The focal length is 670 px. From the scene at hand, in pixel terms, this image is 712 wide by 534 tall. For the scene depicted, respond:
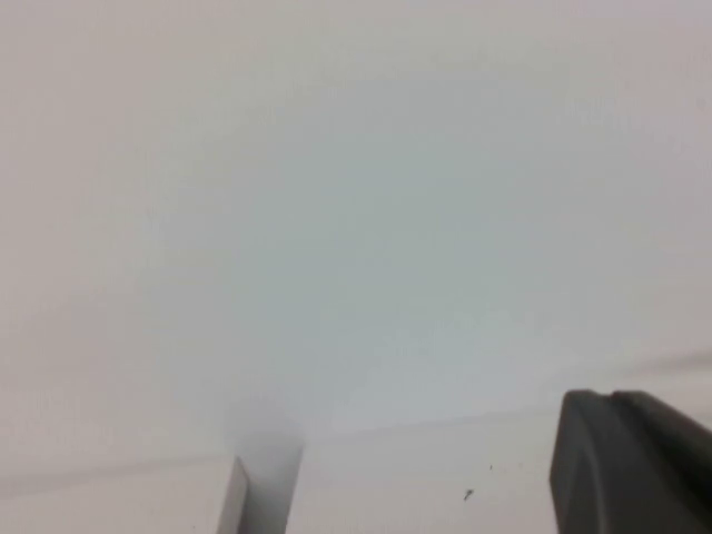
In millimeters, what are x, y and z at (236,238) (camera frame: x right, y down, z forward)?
(-87, -28, 504)

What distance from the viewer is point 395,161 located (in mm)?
466

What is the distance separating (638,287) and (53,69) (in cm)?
44.0

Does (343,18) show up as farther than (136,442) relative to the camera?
No

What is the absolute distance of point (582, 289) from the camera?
497 mm

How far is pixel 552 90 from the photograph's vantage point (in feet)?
1.43

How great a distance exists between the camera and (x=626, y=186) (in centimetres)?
45.9

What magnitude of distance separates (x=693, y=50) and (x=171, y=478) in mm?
536

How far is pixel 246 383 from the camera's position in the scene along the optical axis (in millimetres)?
566

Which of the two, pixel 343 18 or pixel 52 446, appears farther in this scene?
pixel 52 446

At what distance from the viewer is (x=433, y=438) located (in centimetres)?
56.8

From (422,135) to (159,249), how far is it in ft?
0.71

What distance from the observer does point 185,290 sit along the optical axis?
1.739 feet

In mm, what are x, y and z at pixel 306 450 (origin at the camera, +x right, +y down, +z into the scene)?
(-40, 155, 599)

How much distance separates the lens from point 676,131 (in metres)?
0.44

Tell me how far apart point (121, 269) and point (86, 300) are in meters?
0.04

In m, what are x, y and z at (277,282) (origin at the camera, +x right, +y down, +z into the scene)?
(-0.057, 0.005, 0.517)

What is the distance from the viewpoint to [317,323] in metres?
0.53

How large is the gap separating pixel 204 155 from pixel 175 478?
31.1cm

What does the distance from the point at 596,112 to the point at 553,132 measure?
2.9 centimetres

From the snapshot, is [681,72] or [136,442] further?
[136,442]
